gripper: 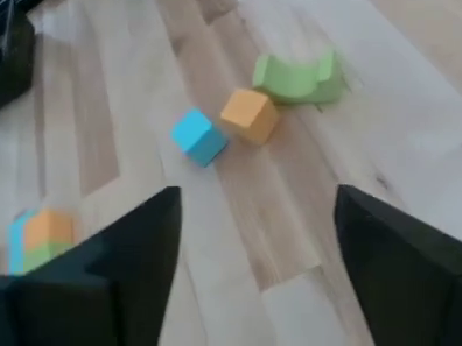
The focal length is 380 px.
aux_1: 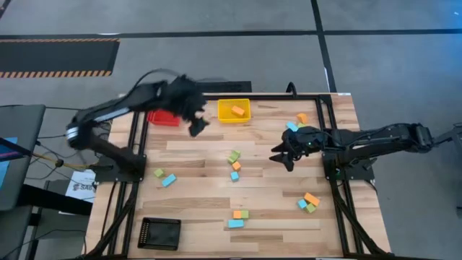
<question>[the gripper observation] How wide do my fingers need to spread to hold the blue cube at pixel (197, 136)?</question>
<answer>Approx. 0.041 m.</answer>
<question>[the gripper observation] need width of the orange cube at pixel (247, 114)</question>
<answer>Approx. 0.041 m.</answer>
